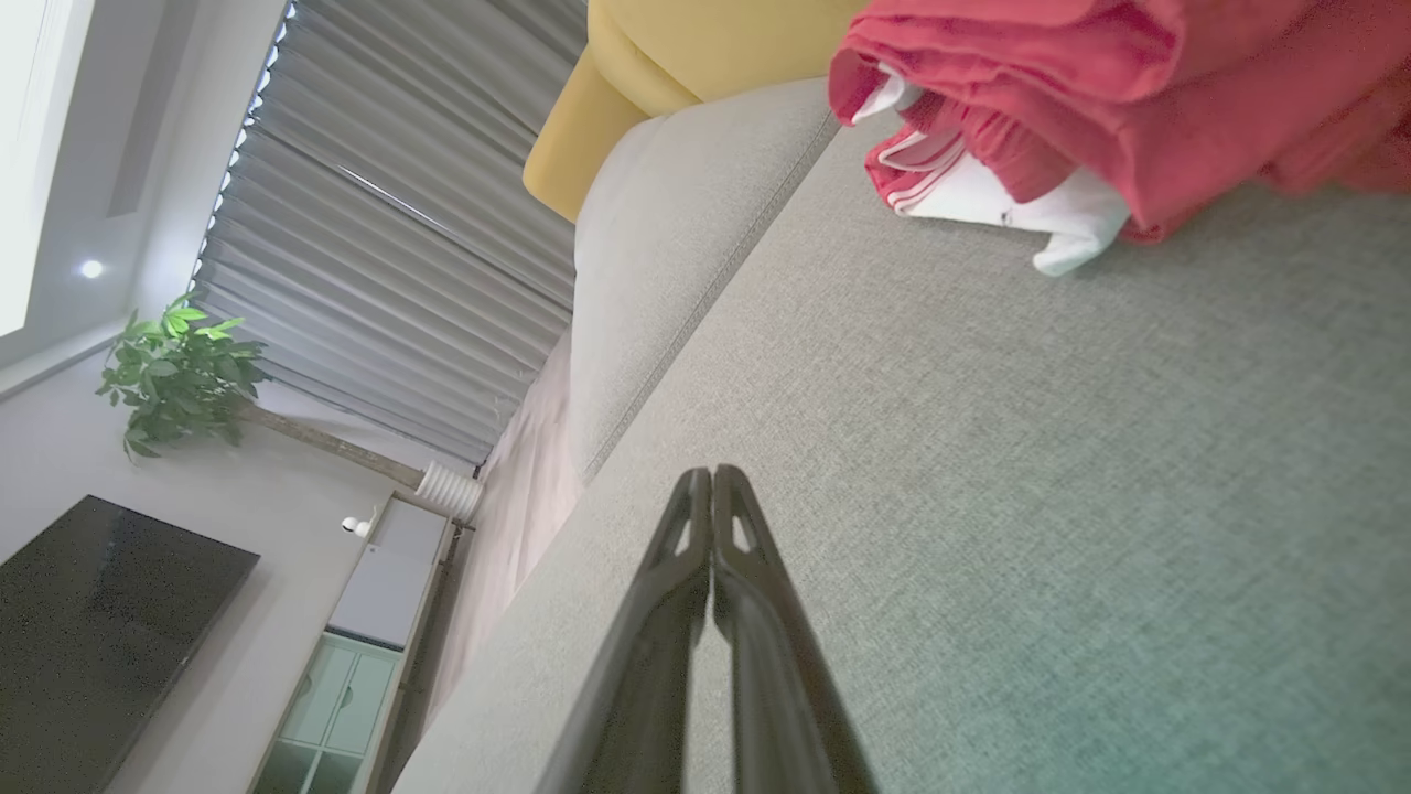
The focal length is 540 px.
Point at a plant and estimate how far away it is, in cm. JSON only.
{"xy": [183, 376], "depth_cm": 259.1}
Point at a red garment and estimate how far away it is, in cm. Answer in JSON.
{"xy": [1187, 95], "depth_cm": 8.6}
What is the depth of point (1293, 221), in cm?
11.5
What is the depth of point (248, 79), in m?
2.714
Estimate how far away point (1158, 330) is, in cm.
13.0
